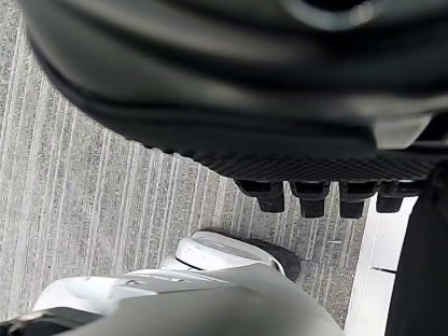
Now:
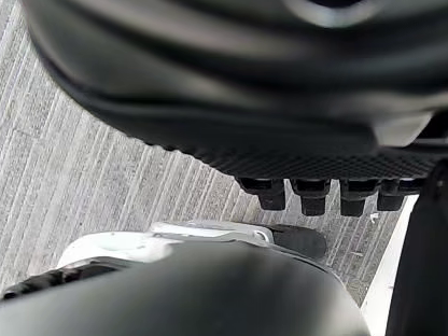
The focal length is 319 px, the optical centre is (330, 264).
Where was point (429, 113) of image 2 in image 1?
on the gripper
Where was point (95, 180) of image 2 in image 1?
[55, 220]
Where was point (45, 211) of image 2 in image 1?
[12, 261]
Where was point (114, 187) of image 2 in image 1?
[75, 223]
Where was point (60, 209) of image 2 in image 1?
[26, 256]
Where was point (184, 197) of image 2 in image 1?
[147, 219]
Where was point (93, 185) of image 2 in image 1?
[54, 226]
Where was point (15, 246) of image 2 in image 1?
out of view
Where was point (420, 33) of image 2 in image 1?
on the gripper
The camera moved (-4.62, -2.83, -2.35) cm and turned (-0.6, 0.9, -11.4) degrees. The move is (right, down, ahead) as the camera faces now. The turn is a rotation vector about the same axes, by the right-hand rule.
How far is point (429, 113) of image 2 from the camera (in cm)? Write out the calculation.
Same point in image 1: it moves with the camera, so can't triangulate
Depth by eye ≈ 4.9 cm
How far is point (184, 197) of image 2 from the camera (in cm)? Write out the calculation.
Same point in image 1: (147, 219)
Lens distortion: small
Corrected for the turn = (147, 219) rotated by (0.6, -0.9, 11.4) degrees = (153, 179)
Disparity in x = 153 - 184 = -31 px
Pixels from centre = 153 - 330 = -177 px
Depth = (focal length × move right - pixels from centre × move ahead) / disparity = (319 × (-4.62) - (-177) × (-2.35)) / (-31) = (-1473.78 - 415.95) / (-31) = -1889.73 / (-31) = 61.0 cm
